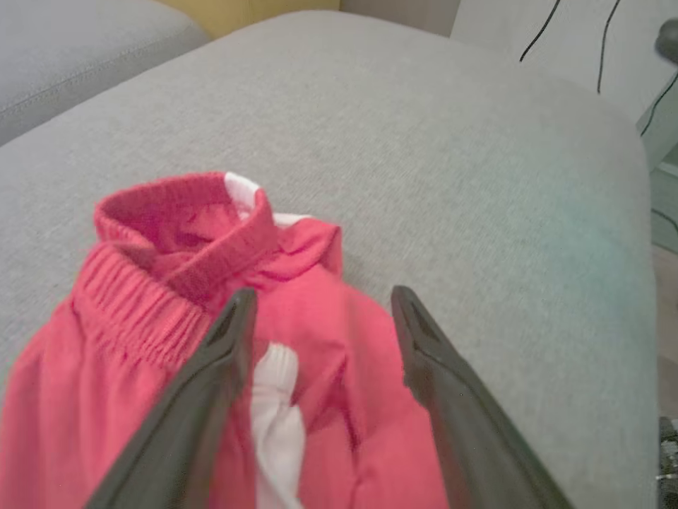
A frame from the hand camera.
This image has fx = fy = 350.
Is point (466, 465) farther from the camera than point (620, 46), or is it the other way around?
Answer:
point (620, 46)
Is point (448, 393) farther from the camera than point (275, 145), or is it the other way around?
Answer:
point (275, 145)
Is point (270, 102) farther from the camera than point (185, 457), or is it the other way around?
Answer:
point (270, 102)
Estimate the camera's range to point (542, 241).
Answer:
24.5 centimeters
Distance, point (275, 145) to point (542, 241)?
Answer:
20.3 centimeters
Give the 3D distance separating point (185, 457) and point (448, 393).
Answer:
5.3 centimeters
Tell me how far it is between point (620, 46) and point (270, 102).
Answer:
87.4 centimeters
